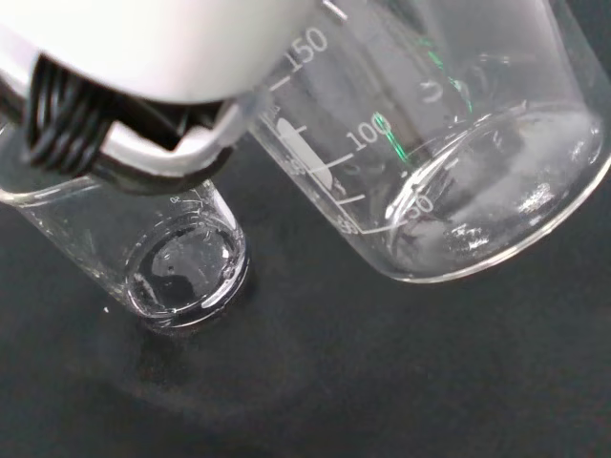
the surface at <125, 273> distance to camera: 23.5 cm.
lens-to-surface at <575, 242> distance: 23.2 cm.
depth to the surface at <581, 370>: 20.2 cm.
